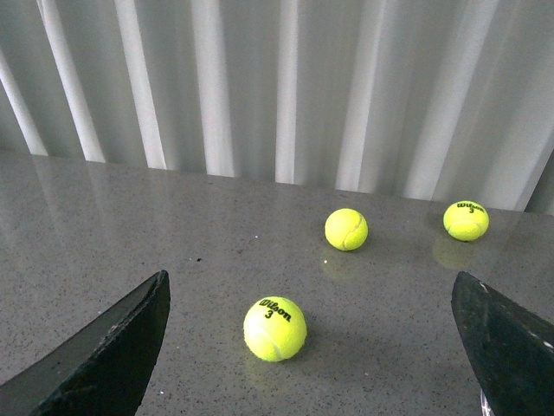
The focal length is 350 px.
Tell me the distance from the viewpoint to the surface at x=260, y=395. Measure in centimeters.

34.6 centimetres

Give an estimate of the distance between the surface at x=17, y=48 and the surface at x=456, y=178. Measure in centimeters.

93.6 centimetres

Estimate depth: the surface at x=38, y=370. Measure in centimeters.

6.3 centimetres

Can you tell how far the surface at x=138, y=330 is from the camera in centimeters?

8.0 centimetres

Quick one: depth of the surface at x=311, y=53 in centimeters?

60.7 centimetres

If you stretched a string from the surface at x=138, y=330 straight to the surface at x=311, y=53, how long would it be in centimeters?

61.8 centimetres

